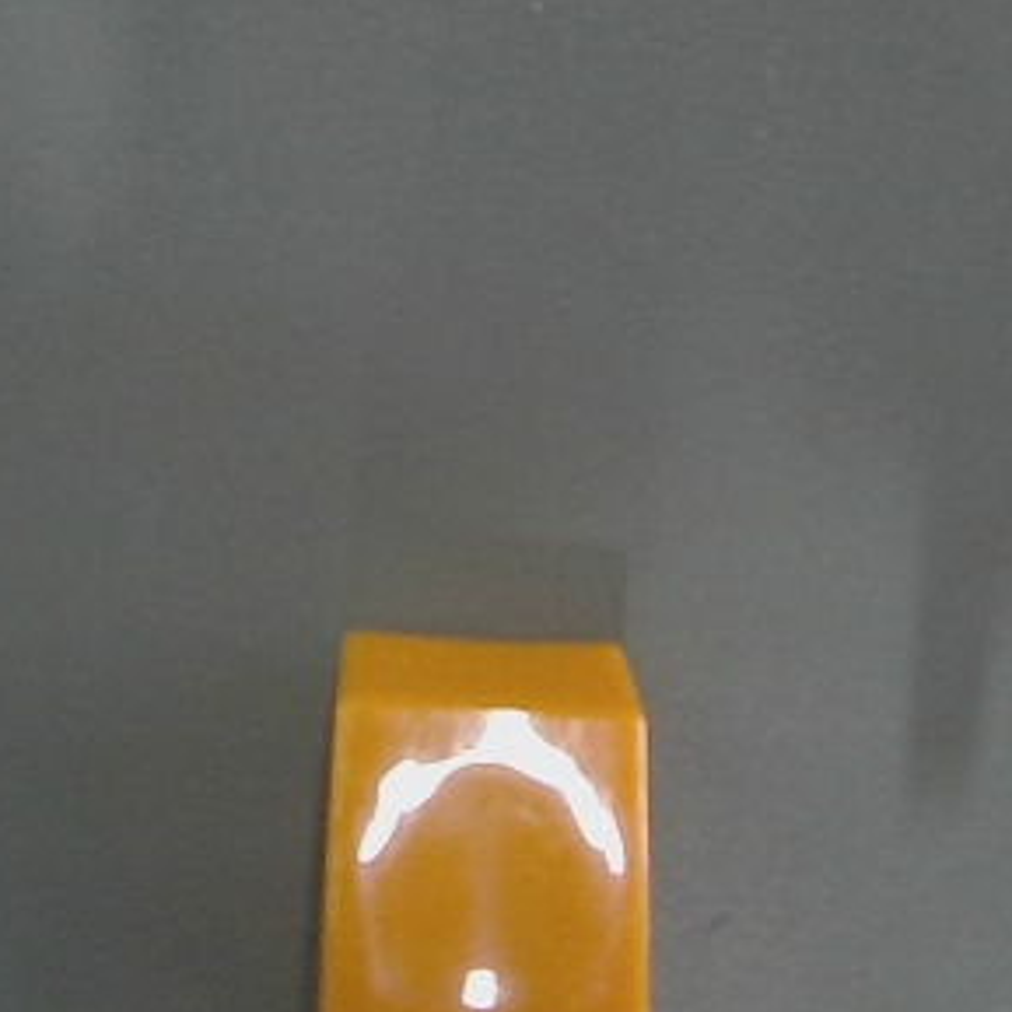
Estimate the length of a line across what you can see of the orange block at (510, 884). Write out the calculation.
Physical size: about 3.1 cm
Opposite edges: (327, 884), (646, 884)
Size in pixels = 646 - 327 = 319 px
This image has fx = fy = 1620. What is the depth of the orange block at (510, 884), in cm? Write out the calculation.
Depth = focal length * physical size / size in pixels = 1620 * 3.1 / 319 = 15.7 cm
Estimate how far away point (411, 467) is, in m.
0.178
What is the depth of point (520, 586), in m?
0.181
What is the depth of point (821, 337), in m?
0.176
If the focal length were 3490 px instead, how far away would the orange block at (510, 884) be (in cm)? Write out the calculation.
Depth = focal length * physical size / size in pixels = 3490 * 3.1 / 319 = 33.9 cm
